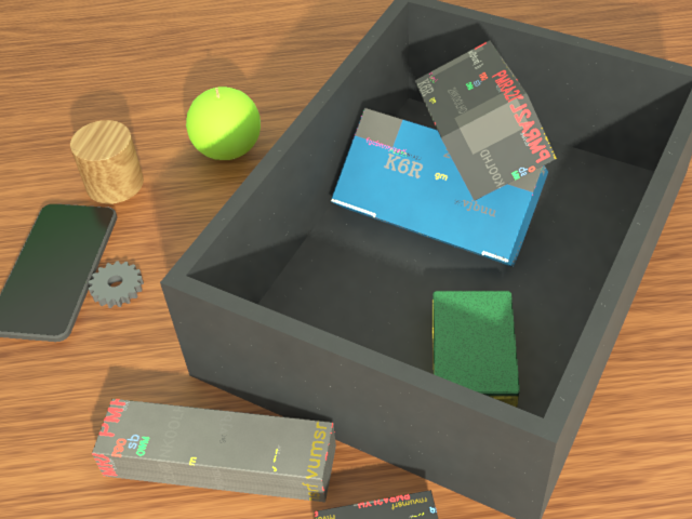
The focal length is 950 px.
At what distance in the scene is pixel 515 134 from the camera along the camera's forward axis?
73.5 cm

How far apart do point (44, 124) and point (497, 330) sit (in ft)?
1.75

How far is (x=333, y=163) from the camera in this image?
34.18 inches

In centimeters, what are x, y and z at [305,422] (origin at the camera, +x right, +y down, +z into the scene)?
(-3.0, 12.0, 70.4)

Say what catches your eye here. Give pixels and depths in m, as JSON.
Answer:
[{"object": "cylinder", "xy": [107, 161], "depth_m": 0.875}, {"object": "box", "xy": [484, 120], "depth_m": 0.725}, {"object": "phone", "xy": [52, 274], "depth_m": 0.850}, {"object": "gear", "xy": [119, 292], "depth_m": 0.831}]

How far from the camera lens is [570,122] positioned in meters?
0.91

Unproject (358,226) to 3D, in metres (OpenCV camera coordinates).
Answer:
(0.011, -0.030, 0.874)

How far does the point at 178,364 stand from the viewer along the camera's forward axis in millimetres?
788

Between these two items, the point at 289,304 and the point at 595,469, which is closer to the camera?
the point at 595,469

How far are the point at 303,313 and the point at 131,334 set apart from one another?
146mm

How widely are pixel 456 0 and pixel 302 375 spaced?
59.0cm

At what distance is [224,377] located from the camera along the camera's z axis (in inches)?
29.58

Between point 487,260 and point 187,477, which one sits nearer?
point 187,477

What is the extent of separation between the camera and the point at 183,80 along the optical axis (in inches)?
40.63

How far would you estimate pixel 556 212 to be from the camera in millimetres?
872

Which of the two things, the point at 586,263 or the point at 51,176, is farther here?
the point at 51,176

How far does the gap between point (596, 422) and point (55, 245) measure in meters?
0.50

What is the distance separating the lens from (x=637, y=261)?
698 mm
